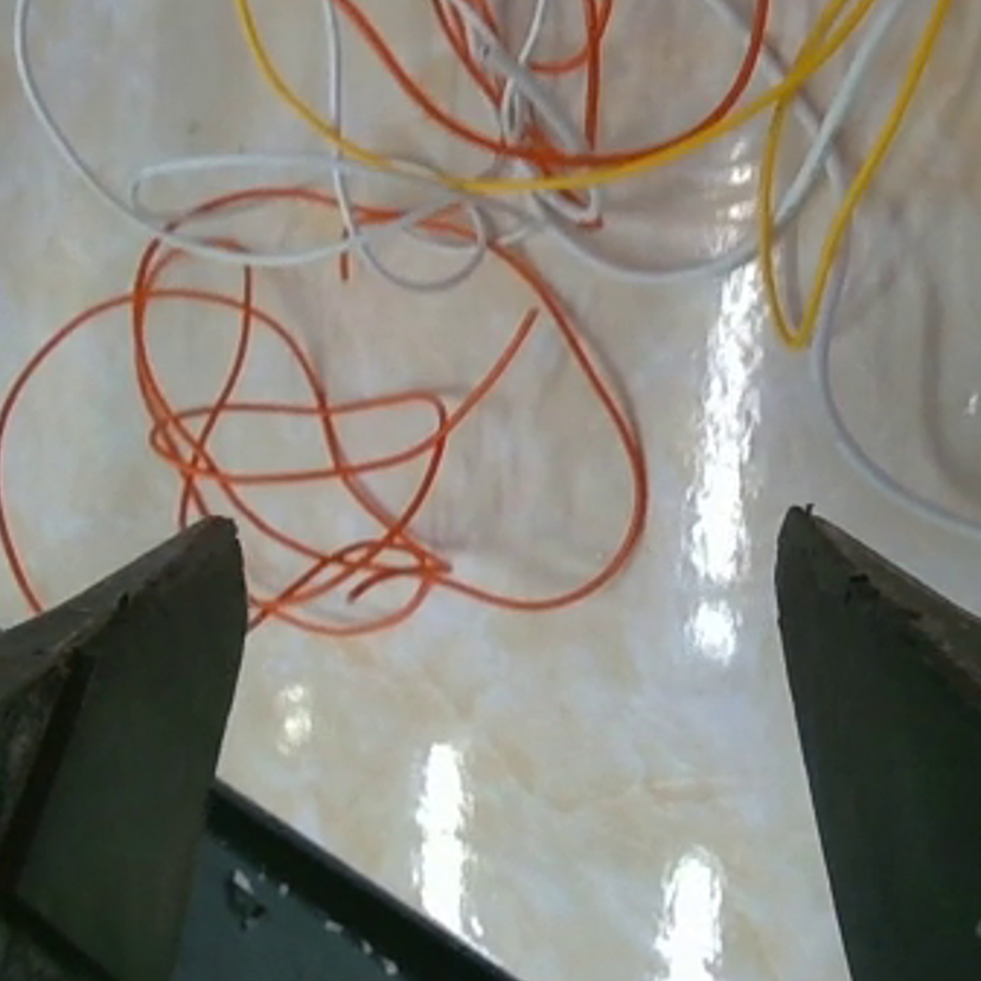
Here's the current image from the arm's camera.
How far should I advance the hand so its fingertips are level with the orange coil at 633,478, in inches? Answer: 2.1
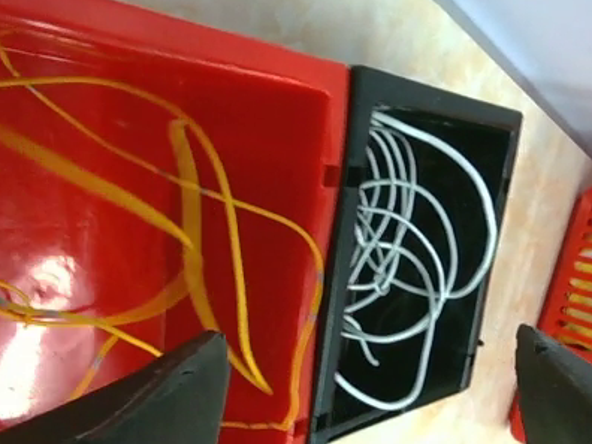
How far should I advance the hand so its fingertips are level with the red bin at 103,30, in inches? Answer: 1.3
